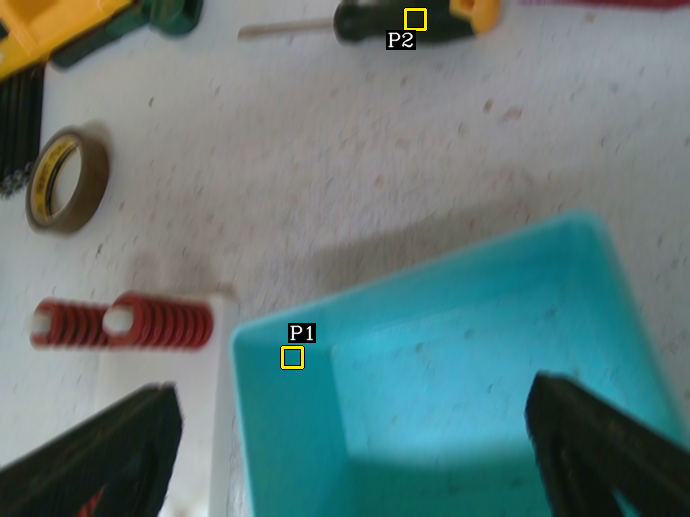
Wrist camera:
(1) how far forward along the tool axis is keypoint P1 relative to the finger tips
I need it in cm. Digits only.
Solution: 8.7
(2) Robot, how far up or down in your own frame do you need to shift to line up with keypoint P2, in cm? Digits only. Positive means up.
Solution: +8.6
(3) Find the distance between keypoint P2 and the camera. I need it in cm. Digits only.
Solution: 22.4
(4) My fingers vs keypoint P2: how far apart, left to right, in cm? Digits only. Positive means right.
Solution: +3.5
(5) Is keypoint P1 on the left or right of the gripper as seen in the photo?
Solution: left
